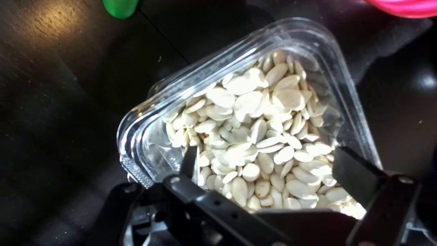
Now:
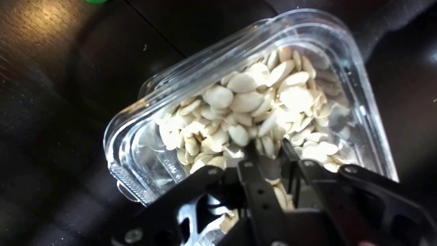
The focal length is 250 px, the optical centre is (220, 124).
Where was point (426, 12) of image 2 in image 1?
[413, 42]
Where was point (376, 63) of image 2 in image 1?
[368, 87]
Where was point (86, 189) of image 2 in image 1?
[92, 186]
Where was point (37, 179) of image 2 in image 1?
[48, 174]
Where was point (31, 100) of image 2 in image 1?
[52, 100]
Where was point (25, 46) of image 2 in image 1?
[52, 51]
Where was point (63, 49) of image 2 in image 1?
[86, 56]
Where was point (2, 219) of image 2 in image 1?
[10, 210]
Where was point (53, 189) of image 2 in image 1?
[62, 184]
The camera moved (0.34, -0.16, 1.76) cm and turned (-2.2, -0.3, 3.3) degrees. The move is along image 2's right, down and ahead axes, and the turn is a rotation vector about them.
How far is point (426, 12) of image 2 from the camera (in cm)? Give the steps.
Same point in image 1: (413, 42)
Lens distortion: small
Corrected for the turn = (413, 42) rotated by (2.2, 0.3, -3.3) degrees = (412, 20)
Shift in x = 412 − 426 = -14 px
Pixels from centre = 412 − 220 = 192 px
Depth = (focal length × move right − pixels from centre × move ahead) / shift = (250 × 0.34 − 192 × 1.76) / (-14) = (85 − 337.92) / (-14) = -252.92 / (-14) = 18.1 cm
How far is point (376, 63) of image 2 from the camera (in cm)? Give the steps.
Same point in image 1: (368, 87)
Lens distortion: small
Corrected for the turn = (368, 87) rotated by (2.2, 0.3, -3.3) degrees = (368, 68)
Shift in x = 368 − 376 = -8 px, too small to triangulate
Depth ≈ 19.9 cm
